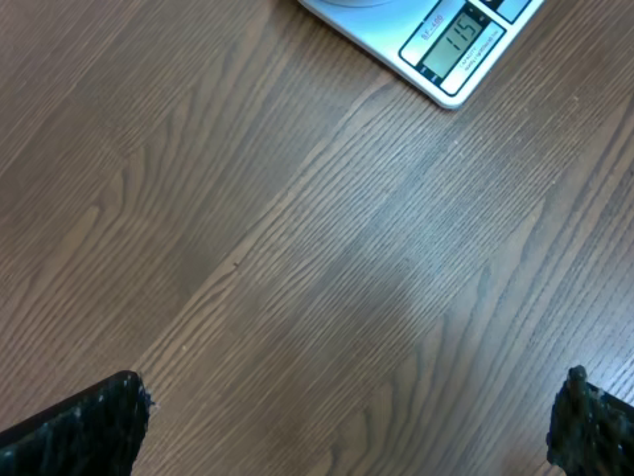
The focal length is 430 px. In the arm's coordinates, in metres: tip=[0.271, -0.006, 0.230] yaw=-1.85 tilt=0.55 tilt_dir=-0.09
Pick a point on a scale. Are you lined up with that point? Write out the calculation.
Scale: pixel (440, 40)
Going straight down, the gripper lands at: (387, 309)
Offset right in the picture ~ 0.042 m
Offset up in the picture ~ 0.206 m
Picture right, in the arm's axes = (cos(yaw), sin(yaw)) = (cos(-1.85), sin(-1.85)) = (-0.276, -0.961)
Picture up, in the arm's axes = (-sin(yaw), cos(yaw)) = (0.961, -0.276)
Move = offset right * picture right + offset up * picture up = 0.042 * (-0.276, -0.961) + 0.206 * (0.961, -0.276) = (0.186, -0.097) m
New position = tip + move = (0.271, -0.006) + (0.186, -0.097) = (0.457, -0.103) m
Length of the move = sqrt(0.186**2 + (-0.097)**2) = 0.210 m
Lined up (within 0.02 m)? 0.210 >= 0.02, so no
